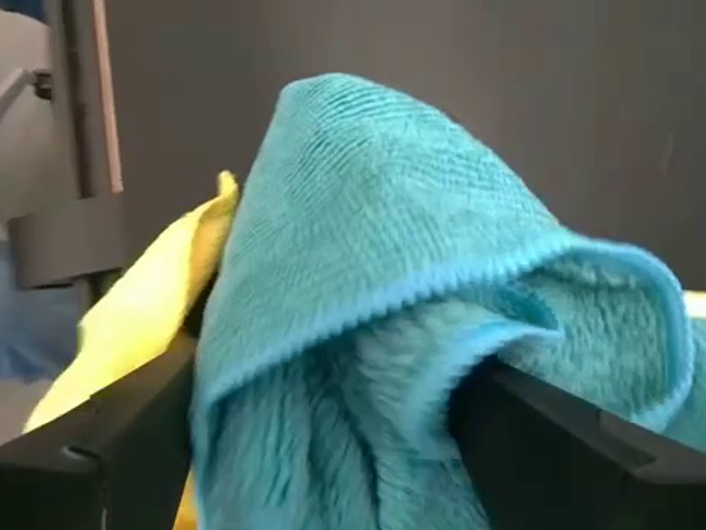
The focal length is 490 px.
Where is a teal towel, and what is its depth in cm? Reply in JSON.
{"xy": [403, 302], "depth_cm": 8.1}
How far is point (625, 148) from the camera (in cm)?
14.5
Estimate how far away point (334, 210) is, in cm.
9.4
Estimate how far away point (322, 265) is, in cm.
8.8
